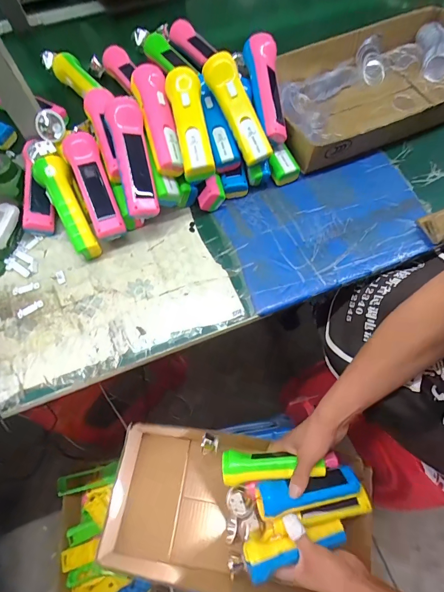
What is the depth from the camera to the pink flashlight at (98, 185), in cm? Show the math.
Edge pixels: (73, 131), (112, 239)
Actual size across the view ≈ 16.9 cm
Apparent size = √((112 - 73)² + (239 - 131)²) = 115 px
Focal length ≈ 330 px
Depth = focal length × actual size / apparent size = 330 × 16.9 / 115 = 48.5 cm
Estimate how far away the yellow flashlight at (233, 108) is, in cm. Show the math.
Edge pixels: (212, 55), (259, 163)
Actual size across the view ≈ 17.3 cm
Apparent size = √((259 - 212)² + (163 - 55)²) = 118 px
Depth = focal length × actual size / apparent size = 330 × 17.3 / 118 = 48.4 cm
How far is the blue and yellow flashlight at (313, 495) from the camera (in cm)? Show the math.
Edge pixels: (257, 502), (360, 482)
Actual size across the view ≈ 15.9 cm
Apparent size = √((360 - 257)² + (502 - 482)²) = 105 px
Depth = focal length × actual size / apparent size = 330 × 15.9 / 105 = 50.0 cm
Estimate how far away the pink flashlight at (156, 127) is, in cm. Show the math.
Edge pixels: (144, 63), (167, 177)
Actual size across the view ≈ 16.9 cm
Apparent size = √((167 - 144)² + (177 - 63)²) = 116 px
Depth = focal length × actual size / apparent size = 330 × 16.9 / 116 = 48.1 cm
